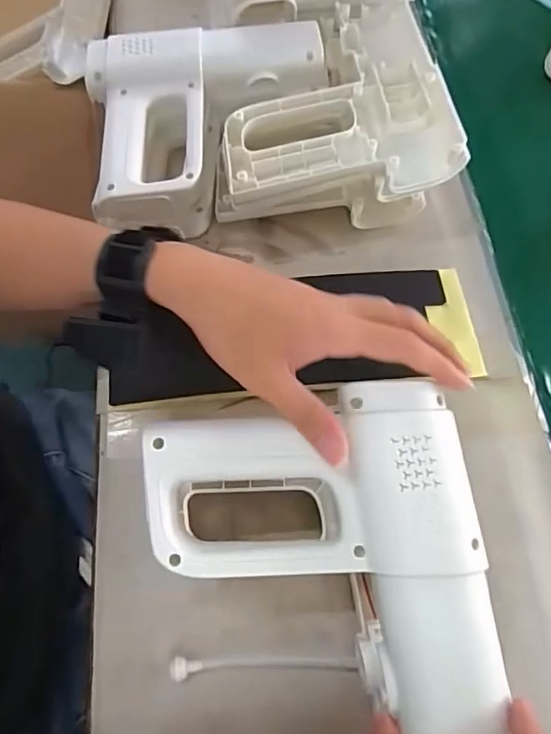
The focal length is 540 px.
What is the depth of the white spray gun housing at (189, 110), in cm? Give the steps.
Edge pixels: (85, 81), (327, 81)
Real size ≈ 21.7 cm
Size in pixels = 327 − 85 = 242 px
Distance from the camera = focal length × real size ÷ size in pixels = 540 × 21.7 ÷ 242 = 48.4 cm
